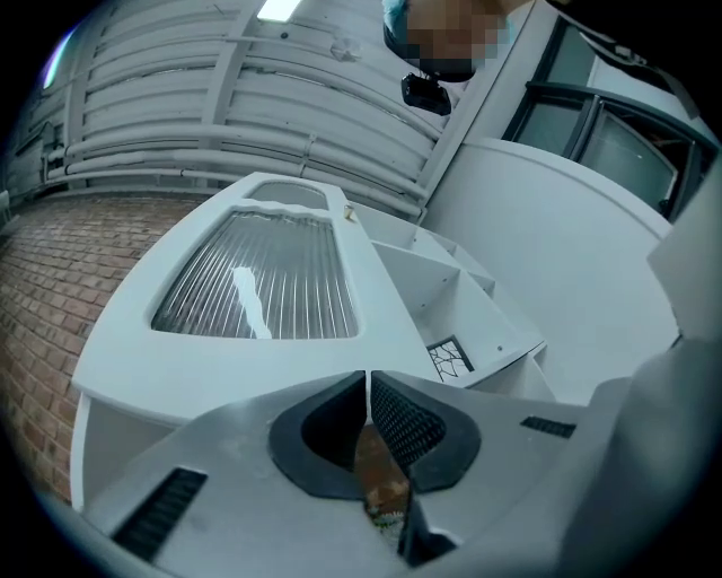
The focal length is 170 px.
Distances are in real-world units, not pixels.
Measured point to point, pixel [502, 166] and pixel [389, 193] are 89 centimeters apart.
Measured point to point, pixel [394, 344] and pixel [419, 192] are 144 centimeters apart.
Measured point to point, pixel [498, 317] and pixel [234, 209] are 65 centimeters apart.
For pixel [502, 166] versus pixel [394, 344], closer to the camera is pixel [394, 344].
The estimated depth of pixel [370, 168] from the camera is 103 centimeters.
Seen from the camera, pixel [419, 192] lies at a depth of 124 centimeters.
